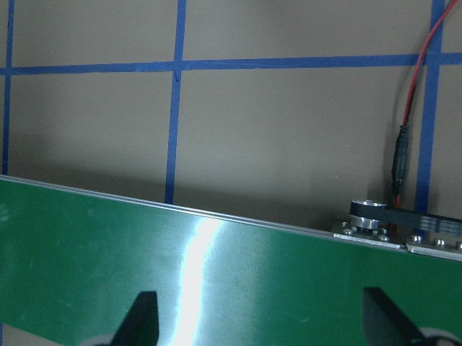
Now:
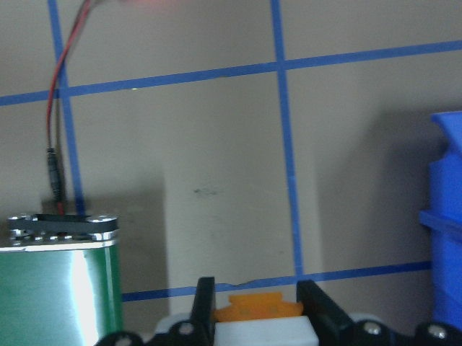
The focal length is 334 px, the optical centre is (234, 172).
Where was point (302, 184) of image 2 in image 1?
out of view
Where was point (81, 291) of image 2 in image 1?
out of view
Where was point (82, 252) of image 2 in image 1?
out of view
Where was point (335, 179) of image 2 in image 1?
out of view
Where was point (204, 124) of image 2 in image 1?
out of view
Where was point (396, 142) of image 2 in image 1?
out of view
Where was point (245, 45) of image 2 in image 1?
out of view
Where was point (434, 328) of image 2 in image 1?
on the gripper
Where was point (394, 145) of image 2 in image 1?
out of view
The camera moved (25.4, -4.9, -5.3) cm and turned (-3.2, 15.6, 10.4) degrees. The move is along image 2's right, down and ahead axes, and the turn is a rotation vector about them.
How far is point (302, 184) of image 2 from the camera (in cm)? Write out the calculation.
In image 1: out of view, so can't triangulate
Depth by eye ≈ 37.2 cm
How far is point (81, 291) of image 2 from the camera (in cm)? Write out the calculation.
In image 1: out of view, so can't triangulate
Depth by eye ≈ 31.7 cm
